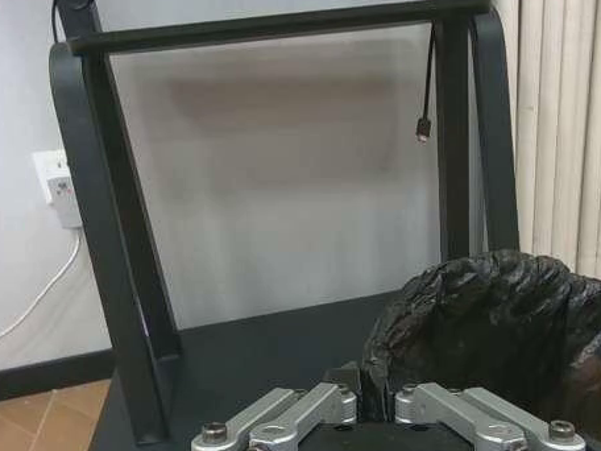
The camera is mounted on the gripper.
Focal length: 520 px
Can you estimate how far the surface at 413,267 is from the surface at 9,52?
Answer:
My estimate is 0.766 m.
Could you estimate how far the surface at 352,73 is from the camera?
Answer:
Somewhere near 0.899 m.
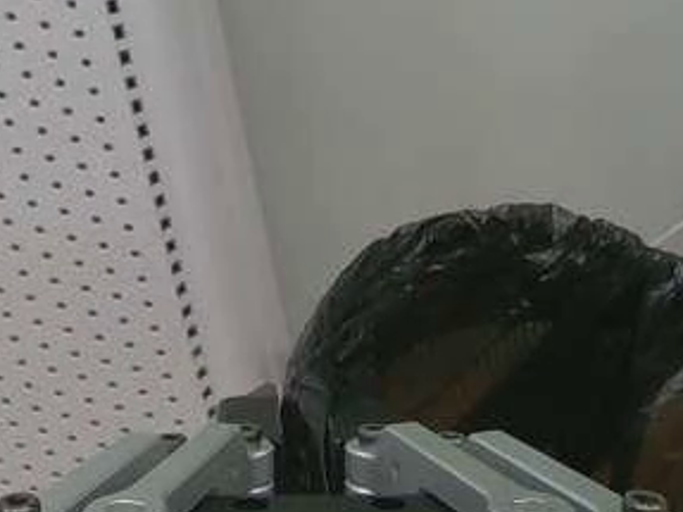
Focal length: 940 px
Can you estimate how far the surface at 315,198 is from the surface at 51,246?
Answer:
My estimate is 0.572 m.
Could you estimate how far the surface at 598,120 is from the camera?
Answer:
Somewhere near 1.044 m.
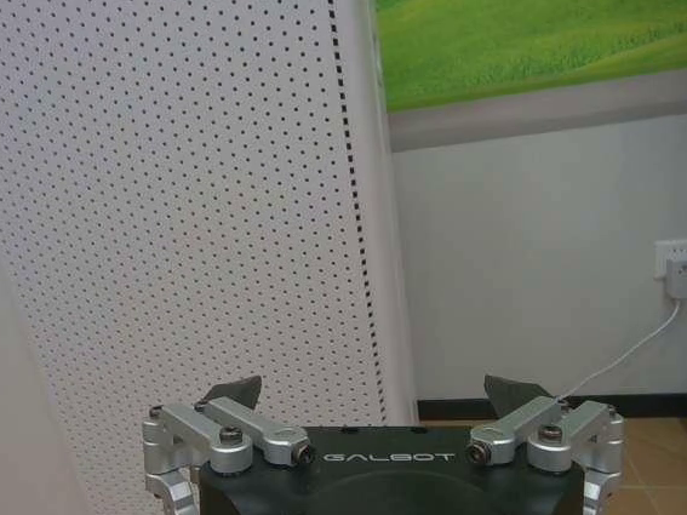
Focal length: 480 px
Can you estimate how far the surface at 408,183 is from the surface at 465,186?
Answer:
My estimate is 0.123 m.
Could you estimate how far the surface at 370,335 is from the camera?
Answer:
Somewhere near 0.600 m.
